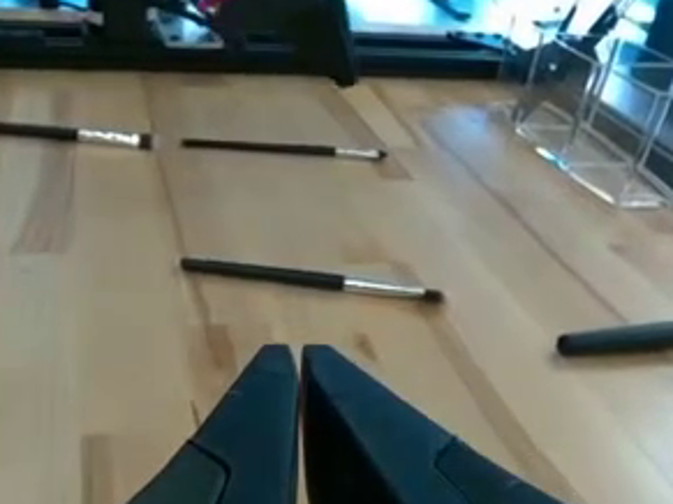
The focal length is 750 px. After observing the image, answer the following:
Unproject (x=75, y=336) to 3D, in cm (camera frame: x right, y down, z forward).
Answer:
(-11.4, 3.7, 31.6)

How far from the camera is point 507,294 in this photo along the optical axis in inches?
15.88

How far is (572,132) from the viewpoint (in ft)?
1.830

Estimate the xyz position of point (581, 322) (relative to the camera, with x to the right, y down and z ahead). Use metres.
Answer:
(0.119, 0.035, 0.391)

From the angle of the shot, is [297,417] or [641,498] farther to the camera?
[641,498]

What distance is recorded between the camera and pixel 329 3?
442mm

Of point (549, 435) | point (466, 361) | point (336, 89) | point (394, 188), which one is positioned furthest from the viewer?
point (336, 89)

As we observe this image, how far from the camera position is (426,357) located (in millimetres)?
346

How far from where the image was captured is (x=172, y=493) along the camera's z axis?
0.063 m

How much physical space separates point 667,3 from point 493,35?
303.9 centimetres

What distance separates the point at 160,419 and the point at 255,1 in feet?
0.777

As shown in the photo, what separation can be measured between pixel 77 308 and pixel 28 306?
0.072 feet

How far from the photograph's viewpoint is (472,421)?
0.315 m

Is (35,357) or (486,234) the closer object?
(35,357)

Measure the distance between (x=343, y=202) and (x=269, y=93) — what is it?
18.6 centimetres

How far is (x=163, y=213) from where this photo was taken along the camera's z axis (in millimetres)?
418

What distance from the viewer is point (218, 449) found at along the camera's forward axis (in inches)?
2.83

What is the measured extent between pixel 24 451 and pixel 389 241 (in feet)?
0.771

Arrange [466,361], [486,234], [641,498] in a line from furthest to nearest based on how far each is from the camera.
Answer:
[486,234] → [466,361] → [641,498]

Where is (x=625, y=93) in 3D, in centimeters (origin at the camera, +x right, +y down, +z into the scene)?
(19.4, -10.8, 53.9)

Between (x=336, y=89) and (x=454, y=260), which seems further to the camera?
(x=336, y=89)

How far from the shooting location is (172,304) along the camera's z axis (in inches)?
13.69

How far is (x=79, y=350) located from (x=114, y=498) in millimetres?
81
